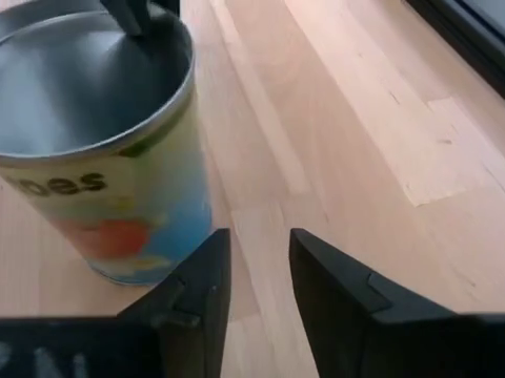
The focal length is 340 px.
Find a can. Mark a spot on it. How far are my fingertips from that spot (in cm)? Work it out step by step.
Where the fingertips would meet: at (267, 248), depth: about 10.9 cm
Can: at (64, 95), depth: about 9.8 cm
Forward = object depth - fingertip depth = 9.8 - 10.9 = -1.1 cm
Right of the fingertips: about -5.9 cm
Down from the fingertips: about -4.6 cm
Straight-line distance = sqrt(forward^2 + right^2 + down^2) = sqrt((-1.1)^2 + (-5.9)^2 + (-4.6)^2) = 7.6 cm
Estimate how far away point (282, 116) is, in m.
0.211
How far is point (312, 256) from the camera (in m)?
0.085
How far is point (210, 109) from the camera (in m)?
0.214
